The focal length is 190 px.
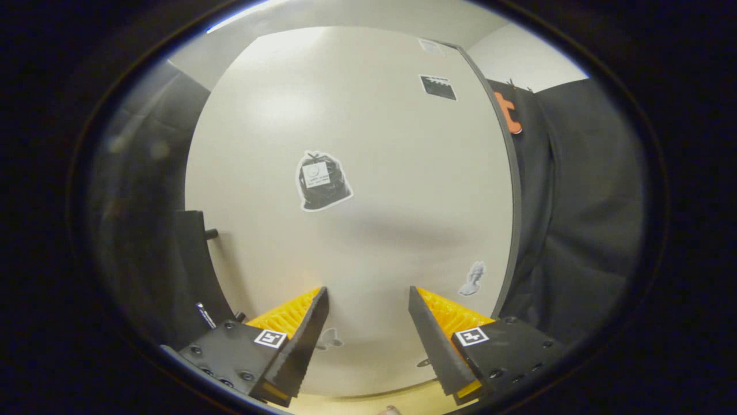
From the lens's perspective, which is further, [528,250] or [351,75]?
[528,250]

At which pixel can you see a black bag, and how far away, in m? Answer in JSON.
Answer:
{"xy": [320, 181], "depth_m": 0.150}

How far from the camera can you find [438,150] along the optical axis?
17.3 centimetres

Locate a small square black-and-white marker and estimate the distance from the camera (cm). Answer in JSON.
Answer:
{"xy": [271, 338], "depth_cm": 6.3}

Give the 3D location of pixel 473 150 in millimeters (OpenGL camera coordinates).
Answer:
(114, 85, -183)

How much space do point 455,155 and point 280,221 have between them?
0.18 metres

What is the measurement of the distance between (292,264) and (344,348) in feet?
0.43

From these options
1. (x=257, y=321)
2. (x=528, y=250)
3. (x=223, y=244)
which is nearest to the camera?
(x=257, y=321)

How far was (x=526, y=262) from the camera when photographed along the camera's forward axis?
0.54 metres

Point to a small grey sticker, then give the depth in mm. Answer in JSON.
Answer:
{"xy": [473, 278], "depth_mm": 191}

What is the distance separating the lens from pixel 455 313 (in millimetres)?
100

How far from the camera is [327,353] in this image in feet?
0.52

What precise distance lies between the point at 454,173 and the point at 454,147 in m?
0.03

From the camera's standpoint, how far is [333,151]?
15.1 cm

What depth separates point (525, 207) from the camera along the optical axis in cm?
52.2

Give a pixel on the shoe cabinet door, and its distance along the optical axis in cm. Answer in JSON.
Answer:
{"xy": [368, 191], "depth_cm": 16.0}

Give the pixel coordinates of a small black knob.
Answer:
(210, 233)

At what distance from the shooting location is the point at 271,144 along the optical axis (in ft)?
0.45

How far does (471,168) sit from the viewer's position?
183 mm

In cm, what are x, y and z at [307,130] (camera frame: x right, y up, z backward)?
(-5.8, 8.6, -14.5)

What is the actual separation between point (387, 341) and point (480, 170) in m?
0.25

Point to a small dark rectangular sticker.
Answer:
(437, 86)

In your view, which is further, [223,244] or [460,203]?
[460,203]
